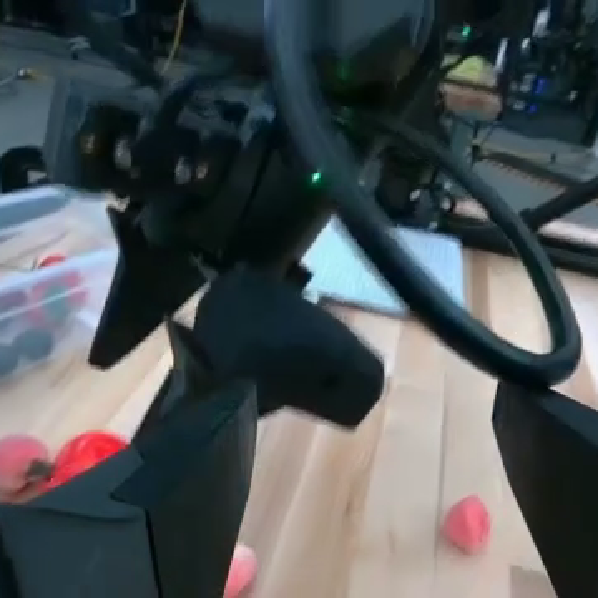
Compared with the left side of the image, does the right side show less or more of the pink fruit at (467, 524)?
More.
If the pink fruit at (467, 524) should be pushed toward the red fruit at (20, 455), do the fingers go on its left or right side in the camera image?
Right.
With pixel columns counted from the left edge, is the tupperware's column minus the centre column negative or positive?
Negative.
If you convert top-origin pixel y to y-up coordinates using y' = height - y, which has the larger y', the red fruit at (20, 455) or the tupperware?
The tupperware.
